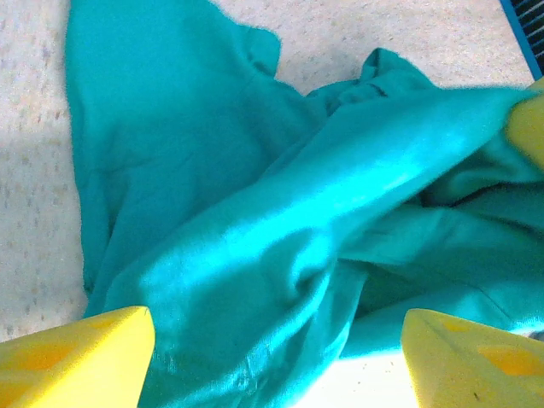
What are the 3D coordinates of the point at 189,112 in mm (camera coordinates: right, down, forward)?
(-55, -61, 222)

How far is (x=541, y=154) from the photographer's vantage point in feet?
0.389

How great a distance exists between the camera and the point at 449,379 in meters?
0.070

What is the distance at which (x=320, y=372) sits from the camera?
129 millimetres

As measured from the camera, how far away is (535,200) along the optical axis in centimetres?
12.9

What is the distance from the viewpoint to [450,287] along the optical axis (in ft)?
0.470

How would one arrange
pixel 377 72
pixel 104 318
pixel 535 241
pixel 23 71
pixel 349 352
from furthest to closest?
pixel 377 72, pixel 23 71, pixel 349 352, pixel 535 241, pixel 104 318

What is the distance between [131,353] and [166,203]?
123mm

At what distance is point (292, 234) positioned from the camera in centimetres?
12.0

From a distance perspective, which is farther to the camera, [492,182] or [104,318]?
[492,182]

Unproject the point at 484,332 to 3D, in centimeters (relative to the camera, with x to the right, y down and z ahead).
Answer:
(4.8, 2.9, 7.4)

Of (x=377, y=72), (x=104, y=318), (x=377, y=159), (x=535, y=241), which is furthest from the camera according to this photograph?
(x=377, y=72)

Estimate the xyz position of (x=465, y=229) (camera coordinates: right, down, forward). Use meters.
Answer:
(0.085, 0.011, 0.145)

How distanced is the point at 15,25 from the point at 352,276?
23.7 cm

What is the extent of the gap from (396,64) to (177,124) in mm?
190

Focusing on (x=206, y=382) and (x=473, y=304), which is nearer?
(x=206, y=382)

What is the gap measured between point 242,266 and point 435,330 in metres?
0.065

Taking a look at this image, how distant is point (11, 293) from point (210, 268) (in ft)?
0.400

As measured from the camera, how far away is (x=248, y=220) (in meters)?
0.112

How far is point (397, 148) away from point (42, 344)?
112mm

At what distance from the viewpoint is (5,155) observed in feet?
0.578

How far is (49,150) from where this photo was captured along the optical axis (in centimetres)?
18.7

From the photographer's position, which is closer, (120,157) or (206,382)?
(206,382)
